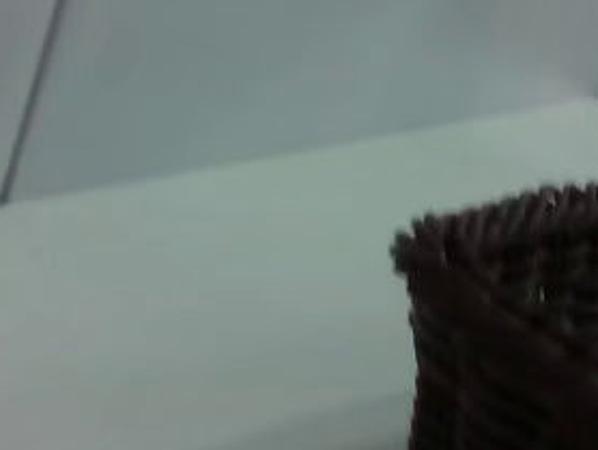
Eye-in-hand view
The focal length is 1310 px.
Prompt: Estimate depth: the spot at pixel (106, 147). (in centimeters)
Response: 51.6 cm

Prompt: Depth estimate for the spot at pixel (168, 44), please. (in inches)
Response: 20.1 in

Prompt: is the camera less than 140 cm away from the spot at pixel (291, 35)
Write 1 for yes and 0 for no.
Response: 1

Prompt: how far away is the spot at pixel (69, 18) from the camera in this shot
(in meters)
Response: 0.460 m

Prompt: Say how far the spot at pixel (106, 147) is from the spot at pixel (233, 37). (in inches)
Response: 2.8 in

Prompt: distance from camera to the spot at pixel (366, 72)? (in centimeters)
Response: 63.9 cm

